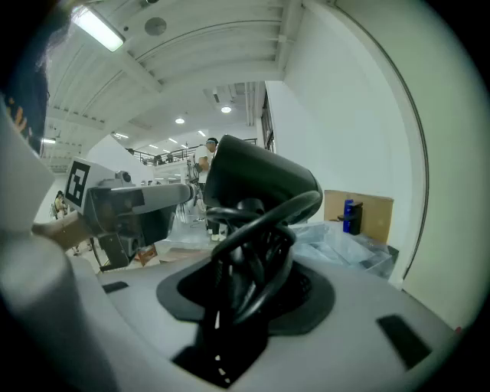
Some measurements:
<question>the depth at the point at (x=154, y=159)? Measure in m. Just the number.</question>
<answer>5.995</answer>
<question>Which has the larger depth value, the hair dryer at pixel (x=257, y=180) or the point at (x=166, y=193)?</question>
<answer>point at (x=166, y=193)</answer>
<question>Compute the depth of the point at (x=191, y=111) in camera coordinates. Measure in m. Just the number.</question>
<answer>4.994</answer>
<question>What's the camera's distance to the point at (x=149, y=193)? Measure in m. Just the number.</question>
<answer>0.108</answer>
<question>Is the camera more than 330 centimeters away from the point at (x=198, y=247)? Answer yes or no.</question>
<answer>no</answer>
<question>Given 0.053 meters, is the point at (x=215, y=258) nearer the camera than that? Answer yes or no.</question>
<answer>no</answer>
